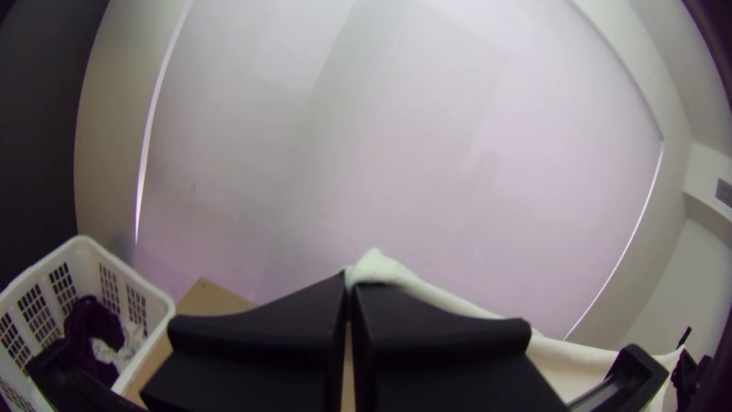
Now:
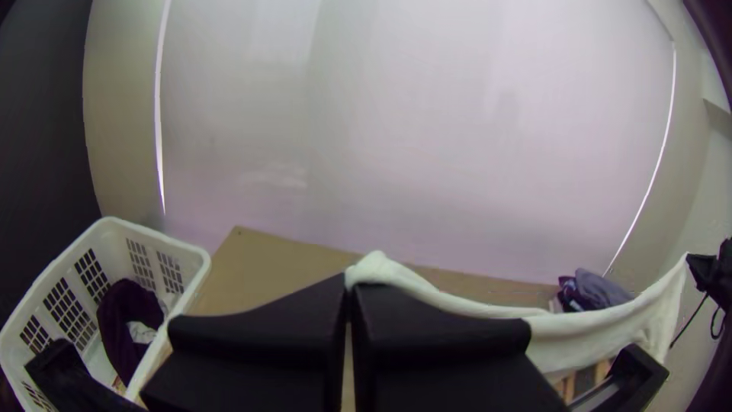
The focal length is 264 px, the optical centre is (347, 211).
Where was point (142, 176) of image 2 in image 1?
[121, 197]
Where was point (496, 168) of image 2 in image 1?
[447, 267]
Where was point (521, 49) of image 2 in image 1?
[499, 159]
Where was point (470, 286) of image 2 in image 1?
hidden
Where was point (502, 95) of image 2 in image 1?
[468, 203]
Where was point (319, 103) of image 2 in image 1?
[295, 183]
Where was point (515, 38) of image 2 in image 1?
[495, 148]
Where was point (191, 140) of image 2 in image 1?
[172, 182]
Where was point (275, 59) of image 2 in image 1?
[263, 131]
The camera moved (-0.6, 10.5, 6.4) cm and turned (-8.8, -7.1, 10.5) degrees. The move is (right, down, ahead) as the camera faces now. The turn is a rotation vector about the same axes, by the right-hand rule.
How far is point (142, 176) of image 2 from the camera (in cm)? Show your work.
Same point in image 1: (121, 197)
Lens distortion: too large to triangulate
Depth by eye ≈ 73.5 cm
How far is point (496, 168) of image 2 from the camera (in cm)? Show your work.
Same point in image 1: (447, 267)
Lens distortion: too large to triangulate
Depth by eye ≈ 62.1 cm
